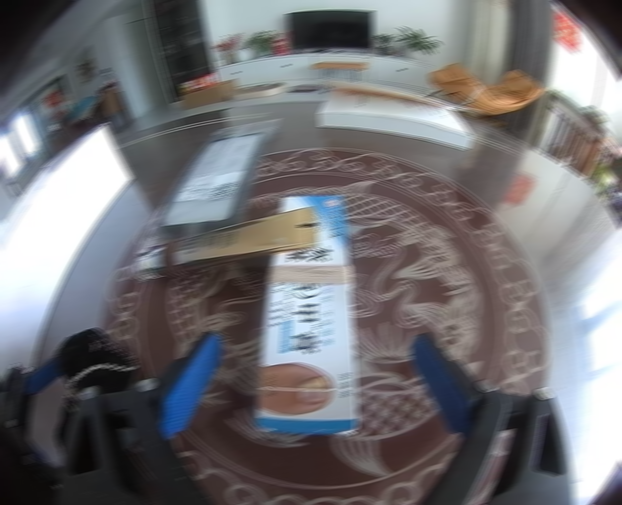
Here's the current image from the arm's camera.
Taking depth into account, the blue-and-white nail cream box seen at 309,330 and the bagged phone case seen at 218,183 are 166 millimetres apart.
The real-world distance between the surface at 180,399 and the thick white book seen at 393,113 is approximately 343 millimetres.
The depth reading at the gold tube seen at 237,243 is 132 millimetres.
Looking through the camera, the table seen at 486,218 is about 176 millimetres away.
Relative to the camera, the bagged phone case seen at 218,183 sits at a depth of 199 millimetres.
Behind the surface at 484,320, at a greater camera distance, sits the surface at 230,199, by 59 millimetres.
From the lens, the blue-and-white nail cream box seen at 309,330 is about 106 millimetres away.
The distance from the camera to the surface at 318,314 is 111 millimetres.
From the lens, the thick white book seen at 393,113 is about 253 millimetres away.
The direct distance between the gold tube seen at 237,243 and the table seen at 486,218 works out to 210 millimetres.
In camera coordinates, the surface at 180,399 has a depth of 65 millimetres.
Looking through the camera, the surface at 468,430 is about 49 millimetres away.
